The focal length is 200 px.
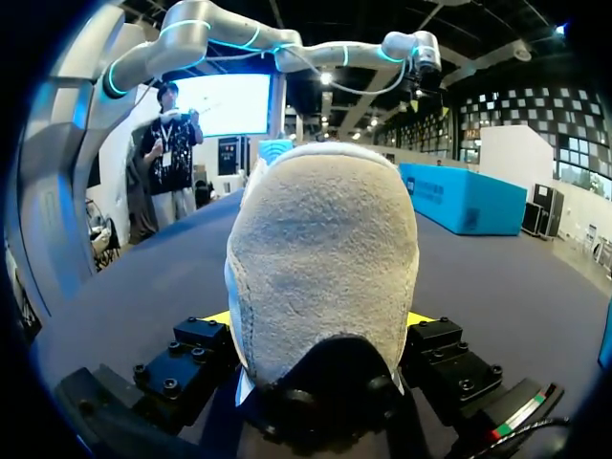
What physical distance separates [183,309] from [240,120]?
188.8cm

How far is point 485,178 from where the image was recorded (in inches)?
12.40

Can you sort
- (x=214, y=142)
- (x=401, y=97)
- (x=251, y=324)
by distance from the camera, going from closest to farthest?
(x=251, y=324) < (x=214, y=142) < (x=401, y=97)

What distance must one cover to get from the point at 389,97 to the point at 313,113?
8.441 ft

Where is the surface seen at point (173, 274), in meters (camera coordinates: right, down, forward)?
(-0.177, 0.049, 0.195)

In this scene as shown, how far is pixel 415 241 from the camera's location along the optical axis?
6.6cm

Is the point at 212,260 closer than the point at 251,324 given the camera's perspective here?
No

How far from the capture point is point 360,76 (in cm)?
440.5

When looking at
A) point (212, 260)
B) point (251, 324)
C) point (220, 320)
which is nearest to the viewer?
point (251, 324)

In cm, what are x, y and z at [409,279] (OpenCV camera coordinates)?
(3.1, 1.5, 6.3)

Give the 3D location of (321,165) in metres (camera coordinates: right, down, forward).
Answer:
(0.001, -0.022, 0.062)

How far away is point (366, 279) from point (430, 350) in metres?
0.046

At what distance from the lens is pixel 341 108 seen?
214.52 inches

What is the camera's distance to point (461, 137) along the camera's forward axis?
4.650 meters

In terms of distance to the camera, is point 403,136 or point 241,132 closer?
point 241,132

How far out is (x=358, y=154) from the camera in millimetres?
65

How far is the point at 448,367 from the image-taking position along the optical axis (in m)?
0.048

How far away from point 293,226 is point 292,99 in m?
6.333

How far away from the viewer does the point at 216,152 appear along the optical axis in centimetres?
412.5

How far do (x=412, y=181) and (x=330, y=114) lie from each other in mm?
6132

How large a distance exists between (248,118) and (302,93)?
466.2 cm

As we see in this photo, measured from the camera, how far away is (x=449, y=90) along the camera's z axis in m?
4.157

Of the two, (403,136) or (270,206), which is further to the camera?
(403,136)
